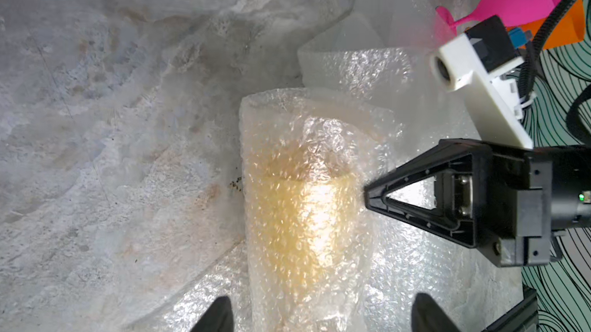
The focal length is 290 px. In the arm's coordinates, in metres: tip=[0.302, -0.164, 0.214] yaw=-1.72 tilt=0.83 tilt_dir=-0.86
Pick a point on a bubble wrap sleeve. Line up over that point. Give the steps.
Bubble wrap sleeve: pixel (302, 216)
Where the gripper would land: (189, 224)
Error right in the picture: about 0.052 m
Error up in the picture: about 0.013 m
Picture right, in the arm's axes = (cos(yaw), sin(yaw)) = (cos(-1.72), sin(-1.72)) = (-0.149, -0.989)
Picture up, in the arm's axes = (-sin(yaw), cos(yaw)) = (0.989, -0.149)
Move = error right * picture right + error up * picture up = 0.052 * (-0.149, -0.989) + 0.013 * (0.989, -0.149) = (0.005, -0.053) m
Goal = tip + move = (0.302, -0.164) + (0.005, -0.053) = (0.307, -0.217) m
Length of the move = sqrt(0.005^2 + (-0.053)^2) = 0.053 m
Lined up to begin with (within 0.02 m)? 0.053 >= 0.02, so no
